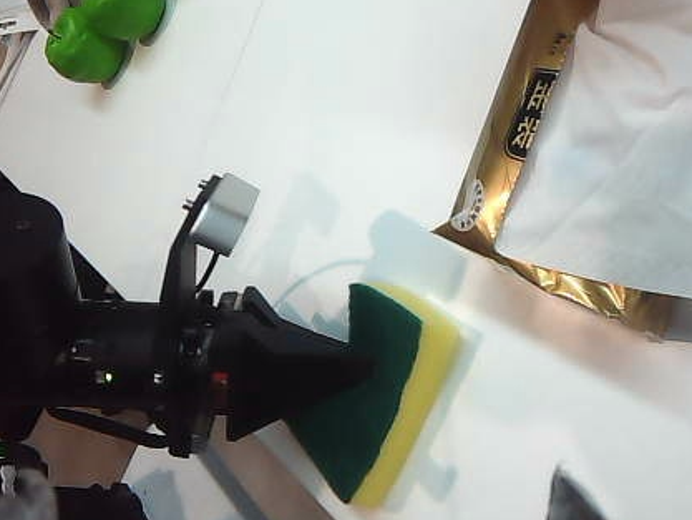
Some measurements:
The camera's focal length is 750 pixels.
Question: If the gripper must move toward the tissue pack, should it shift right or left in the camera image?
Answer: Right.

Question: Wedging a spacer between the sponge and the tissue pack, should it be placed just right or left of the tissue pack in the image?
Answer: Left.

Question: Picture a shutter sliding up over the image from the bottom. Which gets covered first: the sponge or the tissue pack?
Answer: The sponge.

